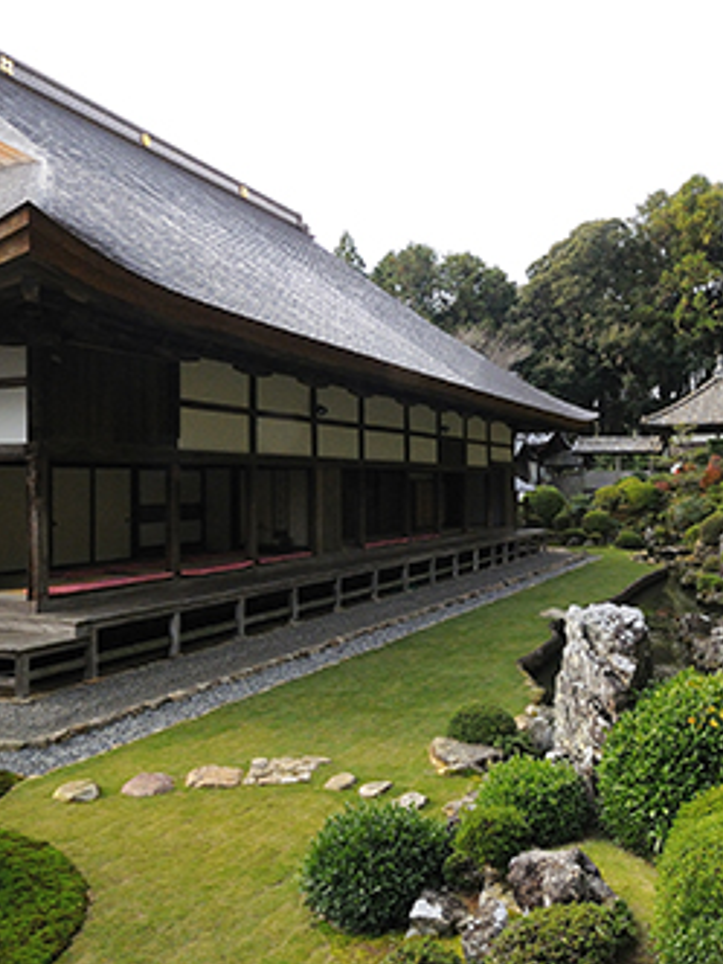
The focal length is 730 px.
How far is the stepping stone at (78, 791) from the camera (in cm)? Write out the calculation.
Opposite edges: (51, 793), (100, 793)
Physical span ≈ 34.0 cm
Span in pixels = 100 − 51 = 49 px
Depth = focal length × physical span ÷ span in pixels = 730 × 34.0 ÷ 49 = 506.5 cm
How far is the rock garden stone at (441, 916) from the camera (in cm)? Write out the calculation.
Opposite edges: (408, 913), (467, 913)
Physical span ≈ 29.9 cm
Span in pixels = 467 − 408 = 59 px
Depth = focal length × physical span ÷ span in pixels = 730 × 29.9 ÷ 59 = 369.9 cm
